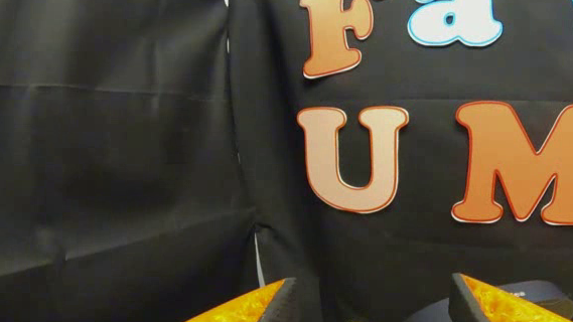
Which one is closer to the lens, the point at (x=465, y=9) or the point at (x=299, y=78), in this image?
The point at (x=465, y=9).
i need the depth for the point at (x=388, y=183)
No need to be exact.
800 mm.
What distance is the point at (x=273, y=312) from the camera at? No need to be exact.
126 mm.
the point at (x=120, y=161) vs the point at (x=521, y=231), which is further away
The point at (x=120, y=161).
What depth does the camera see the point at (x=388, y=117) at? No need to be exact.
776 mm.
